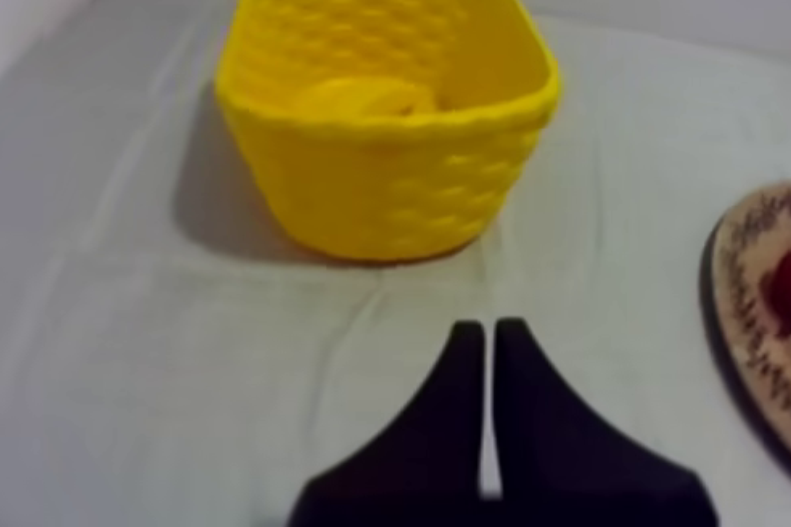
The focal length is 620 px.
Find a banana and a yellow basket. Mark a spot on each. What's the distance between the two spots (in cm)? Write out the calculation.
Banana: at (367, 97), depth ≈ 50.5 cm
Yellow basket: at (391, 164), depth ≈ 31.1 cm
Difference in the image plane ≈ 9.2 cm
Depth difference = 50.5 − 31.1 = 19.4 cm
Straight-line distance = √(difference in the image plane² + depth difference²) = √(9.2² + 19.4²) = 21.5 cm
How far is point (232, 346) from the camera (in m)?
0.324
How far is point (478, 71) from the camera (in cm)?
47.0
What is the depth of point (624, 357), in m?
0.358
